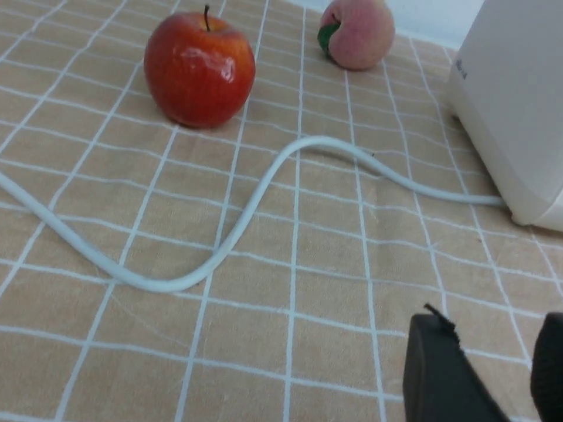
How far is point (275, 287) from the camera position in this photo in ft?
0.98

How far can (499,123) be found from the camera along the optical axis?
1.430 feet

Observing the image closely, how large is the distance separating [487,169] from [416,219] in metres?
0.14

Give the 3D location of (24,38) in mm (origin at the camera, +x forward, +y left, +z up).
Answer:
(415, 199, 133)

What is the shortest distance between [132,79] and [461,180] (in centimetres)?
28.9

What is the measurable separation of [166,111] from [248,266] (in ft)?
0.49

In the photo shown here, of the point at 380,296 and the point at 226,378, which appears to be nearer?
the point at 226,378

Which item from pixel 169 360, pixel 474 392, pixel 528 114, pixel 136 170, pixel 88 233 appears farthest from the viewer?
pixel 528 114

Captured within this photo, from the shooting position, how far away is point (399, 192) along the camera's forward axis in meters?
0.42

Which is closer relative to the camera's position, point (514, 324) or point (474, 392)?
point (474, 392)

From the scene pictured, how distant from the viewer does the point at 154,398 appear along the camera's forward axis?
0.23 m

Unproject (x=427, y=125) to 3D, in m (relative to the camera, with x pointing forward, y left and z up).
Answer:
(0.535, -0.148, 0.087)

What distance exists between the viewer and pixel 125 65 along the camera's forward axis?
1.426 feet

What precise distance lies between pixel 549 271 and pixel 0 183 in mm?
376

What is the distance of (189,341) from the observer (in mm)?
253

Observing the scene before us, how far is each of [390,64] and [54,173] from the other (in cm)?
45.0

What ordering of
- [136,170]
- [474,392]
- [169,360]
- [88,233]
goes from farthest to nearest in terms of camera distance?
1. [136,170]
2. [88,233]
3. [169,360]
4. [474,392]

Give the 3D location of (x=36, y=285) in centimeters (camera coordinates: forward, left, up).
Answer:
(24.9, 11.4, -3.5)

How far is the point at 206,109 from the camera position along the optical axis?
0.38 metres

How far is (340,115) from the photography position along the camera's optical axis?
0.49 metres

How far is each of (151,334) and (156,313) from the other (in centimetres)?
1.2

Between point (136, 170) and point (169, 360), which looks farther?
point (136, 170)

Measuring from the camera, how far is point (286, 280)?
306 mm
